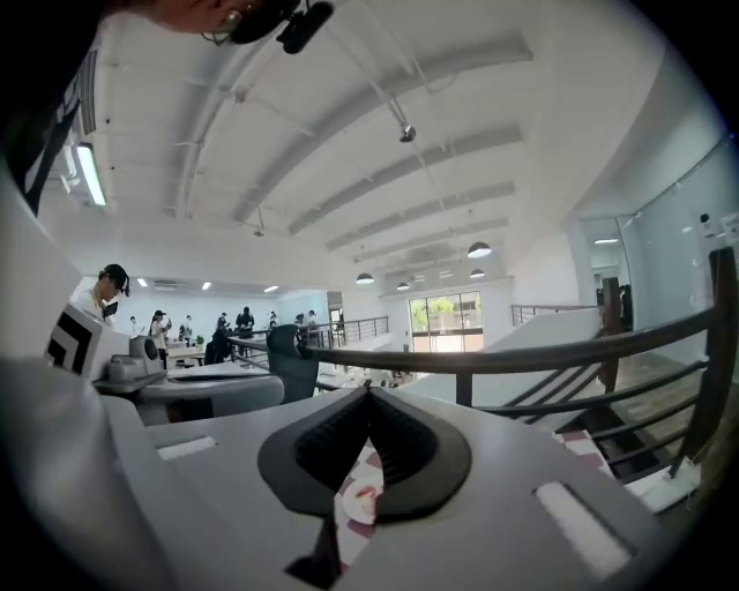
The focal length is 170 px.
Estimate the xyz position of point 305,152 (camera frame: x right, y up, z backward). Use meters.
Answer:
(-0.912, 2.104, -1.977)

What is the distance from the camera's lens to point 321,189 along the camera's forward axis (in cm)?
310.8

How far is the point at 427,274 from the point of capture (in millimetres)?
5554

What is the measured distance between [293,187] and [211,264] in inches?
95.31

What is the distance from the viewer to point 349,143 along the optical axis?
2107 mm

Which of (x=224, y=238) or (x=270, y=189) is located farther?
(x=224, y=238)

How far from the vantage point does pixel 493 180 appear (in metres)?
2.763

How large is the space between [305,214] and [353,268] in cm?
267.2

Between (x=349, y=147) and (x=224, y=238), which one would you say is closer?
(x=349, y=147)

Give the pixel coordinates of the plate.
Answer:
(359,499)

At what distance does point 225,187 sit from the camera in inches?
88.72

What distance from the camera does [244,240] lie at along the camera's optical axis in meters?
3.556

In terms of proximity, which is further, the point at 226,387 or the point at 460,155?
the point at 460,155

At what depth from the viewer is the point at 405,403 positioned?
0.270 feet

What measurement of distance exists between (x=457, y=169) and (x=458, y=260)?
2.955m

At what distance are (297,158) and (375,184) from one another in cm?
150.0

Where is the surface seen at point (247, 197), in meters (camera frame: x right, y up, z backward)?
(-2.371, 1.995, -2.715)

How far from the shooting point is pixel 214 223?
9.442 ft
